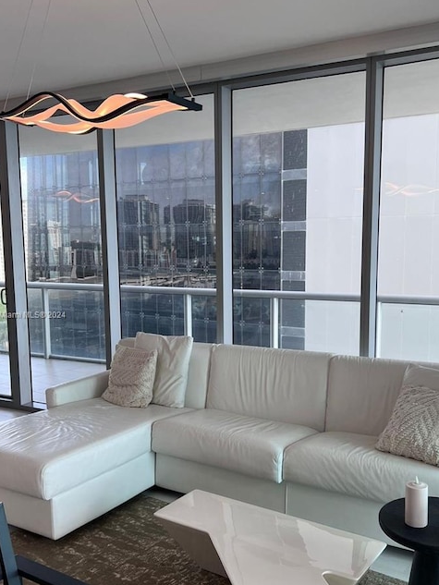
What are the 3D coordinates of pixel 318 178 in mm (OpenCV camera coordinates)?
(695, -795, 4094)

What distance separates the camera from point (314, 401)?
3.45 meters

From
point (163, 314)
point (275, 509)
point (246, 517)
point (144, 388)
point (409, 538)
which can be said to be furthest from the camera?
point (163, 314)

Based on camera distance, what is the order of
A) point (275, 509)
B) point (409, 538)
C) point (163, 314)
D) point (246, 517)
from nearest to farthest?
point (409, 538)
point (246, 517)
point (275, 509)
point (163, 314)

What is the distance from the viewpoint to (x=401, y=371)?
127 inches

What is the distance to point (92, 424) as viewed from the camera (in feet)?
10.9

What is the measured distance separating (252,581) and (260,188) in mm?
2923

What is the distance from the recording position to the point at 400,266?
3953 millimetres

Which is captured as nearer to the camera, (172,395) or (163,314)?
(172,395)

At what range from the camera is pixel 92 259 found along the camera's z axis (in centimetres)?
505

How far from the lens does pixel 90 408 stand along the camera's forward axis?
370cm

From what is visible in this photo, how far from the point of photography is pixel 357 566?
6.65 feet

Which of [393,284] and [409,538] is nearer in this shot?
[409,538]

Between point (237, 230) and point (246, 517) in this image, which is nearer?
point (246, 517)

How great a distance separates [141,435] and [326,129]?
93.9 inches

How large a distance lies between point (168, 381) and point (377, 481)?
5.32 feet

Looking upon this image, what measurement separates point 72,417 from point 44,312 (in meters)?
2.12

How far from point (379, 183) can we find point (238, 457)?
1.94 meters

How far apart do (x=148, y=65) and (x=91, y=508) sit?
2.94 metres

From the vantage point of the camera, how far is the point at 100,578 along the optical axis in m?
2.56

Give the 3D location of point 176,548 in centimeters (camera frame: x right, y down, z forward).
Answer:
(-21, 125, 281)

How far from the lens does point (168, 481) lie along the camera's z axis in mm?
3427

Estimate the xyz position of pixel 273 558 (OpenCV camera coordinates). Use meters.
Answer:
(0.20, 0.98, 2.10)
